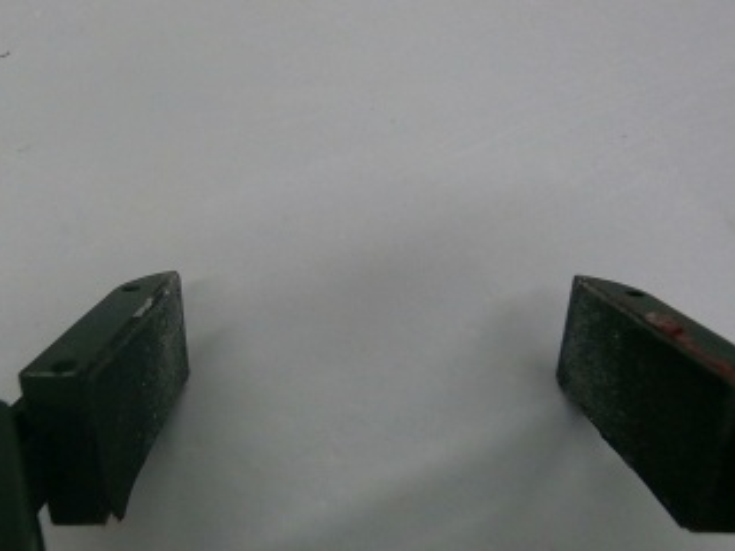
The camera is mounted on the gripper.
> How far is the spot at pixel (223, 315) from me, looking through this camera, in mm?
112
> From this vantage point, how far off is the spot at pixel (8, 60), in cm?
14.4
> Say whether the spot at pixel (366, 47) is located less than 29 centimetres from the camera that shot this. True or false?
true
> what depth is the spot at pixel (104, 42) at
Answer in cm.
15.0
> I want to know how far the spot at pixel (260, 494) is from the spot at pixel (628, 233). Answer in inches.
4.2
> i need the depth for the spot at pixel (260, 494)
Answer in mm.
96
